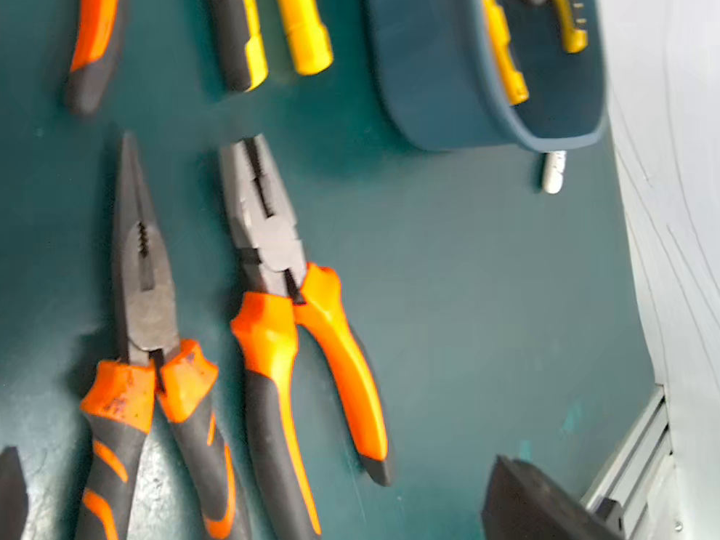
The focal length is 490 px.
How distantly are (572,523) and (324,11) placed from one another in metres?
0.217

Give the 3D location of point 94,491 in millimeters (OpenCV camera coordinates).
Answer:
(-77, 60, 136)

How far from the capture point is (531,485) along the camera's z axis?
0.311ft

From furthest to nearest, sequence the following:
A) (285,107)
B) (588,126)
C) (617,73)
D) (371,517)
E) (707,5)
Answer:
(617,73) > (707,5) > (588,126) > (371,517) > (285,107)

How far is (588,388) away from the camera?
18.64 inches

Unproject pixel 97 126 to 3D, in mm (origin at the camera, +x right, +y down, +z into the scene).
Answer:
(-86, -44, 144)

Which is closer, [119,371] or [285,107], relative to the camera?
[119,371]

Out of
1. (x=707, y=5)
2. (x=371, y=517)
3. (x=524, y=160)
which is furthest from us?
(x=707, y=5)

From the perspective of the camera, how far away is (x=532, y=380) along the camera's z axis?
392 millimetres

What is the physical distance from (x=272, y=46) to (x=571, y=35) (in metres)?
0.209

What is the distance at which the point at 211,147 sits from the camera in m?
0.179

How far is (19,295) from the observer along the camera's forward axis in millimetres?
127

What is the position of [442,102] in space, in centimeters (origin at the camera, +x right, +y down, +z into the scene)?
(3.7, -7.5, 23.7)

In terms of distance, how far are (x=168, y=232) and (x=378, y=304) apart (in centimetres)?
12.3

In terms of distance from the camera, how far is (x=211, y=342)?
0.180 meters

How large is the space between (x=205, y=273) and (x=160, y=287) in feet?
0.096

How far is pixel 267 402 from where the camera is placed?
183 millimetres

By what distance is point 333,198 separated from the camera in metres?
0.234

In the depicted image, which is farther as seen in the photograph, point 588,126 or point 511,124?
point 588,126

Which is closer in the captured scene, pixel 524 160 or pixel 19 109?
pixel 19 109

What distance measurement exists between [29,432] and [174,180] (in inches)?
3.45

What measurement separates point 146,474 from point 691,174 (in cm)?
61.0

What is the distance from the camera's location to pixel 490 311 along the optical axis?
0.348m
